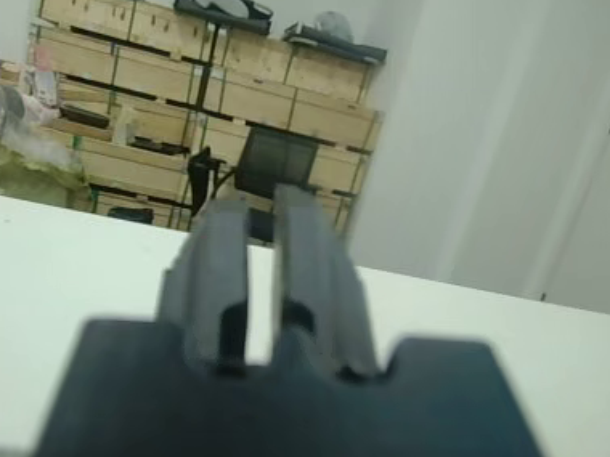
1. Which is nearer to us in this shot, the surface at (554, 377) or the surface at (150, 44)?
surface at (554, 377)
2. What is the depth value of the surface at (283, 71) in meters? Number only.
3.07
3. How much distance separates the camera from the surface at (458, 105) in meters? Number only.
2.83
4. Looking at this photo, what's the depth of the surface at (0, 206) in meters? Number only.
0.59
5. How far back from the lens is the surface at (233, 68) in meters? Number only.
3.01
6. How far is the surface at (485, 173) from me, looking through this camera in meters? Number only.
2.86
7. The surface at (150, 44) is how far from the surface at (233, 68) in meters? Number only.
0.53
